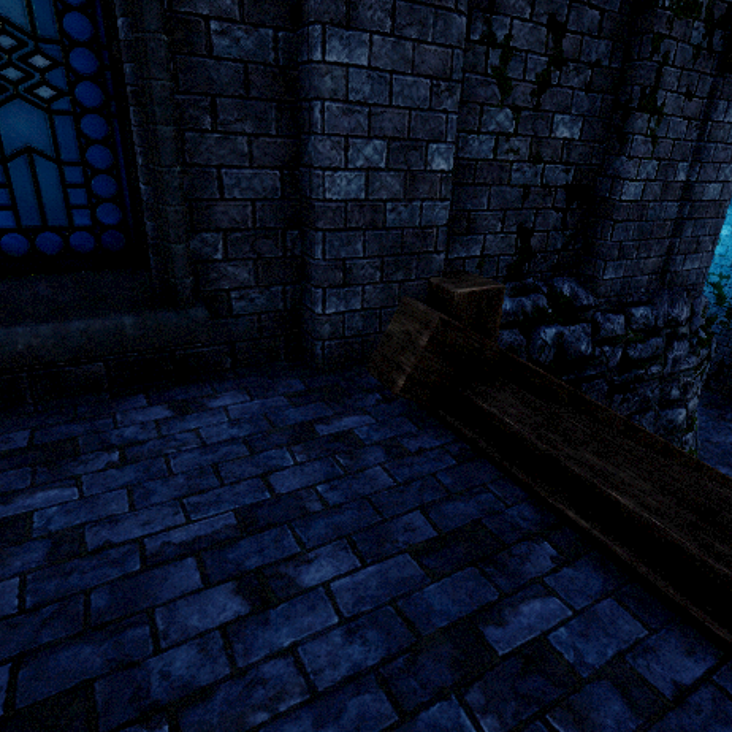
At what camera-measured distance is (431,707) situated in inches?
60.1

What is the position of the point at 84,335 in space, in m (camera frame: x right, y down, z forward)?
(-1.47, -0.17, 2.81)

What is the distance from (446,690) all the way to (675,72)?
16.3ft

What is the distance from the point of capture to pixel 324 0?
2.71 m

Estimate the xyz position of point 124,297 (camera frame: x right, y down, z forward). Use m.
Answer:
(-1.40, -0.41, 3.08)

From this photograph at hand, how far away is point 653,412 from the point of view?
5388mm

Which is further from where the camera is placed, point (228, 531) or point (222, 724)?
point (228, 531)

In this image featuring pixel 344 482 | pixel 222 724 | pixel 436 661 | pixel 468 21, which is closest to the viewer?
pixel 222 724

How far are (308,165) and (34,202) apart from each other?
5.27 feet

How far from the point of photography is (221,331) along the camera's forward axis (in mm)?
3472

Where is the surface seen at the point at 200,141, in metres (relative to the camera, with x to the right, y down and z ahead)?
(-0.94, -1.29, 2.97)

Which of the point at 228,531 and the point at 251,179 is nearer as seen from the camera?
the point at 228,531

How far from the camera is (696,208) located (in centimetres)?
497

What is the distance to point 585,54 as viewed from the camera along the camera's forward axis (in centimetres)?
395

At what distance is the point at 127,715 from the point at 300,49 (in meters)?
3.21

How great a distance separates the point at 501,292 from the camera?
2928 millimetres

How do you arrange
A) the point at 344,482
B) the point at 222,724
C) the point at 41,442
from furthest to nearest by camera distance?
the point at 41,442 → the point at 344,482 → the point at 222,724

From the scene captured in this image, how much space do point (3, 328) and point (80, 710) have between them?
6.23 ft

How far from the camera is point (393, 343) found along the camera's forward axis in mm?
2958

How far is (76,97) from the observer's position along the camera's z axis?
301 centimetres

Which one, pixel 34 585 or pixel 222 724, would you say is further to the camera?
pixel 34 585

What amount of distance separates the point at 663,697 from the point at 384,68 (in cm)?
327

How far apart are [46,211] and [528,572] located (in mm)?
3293
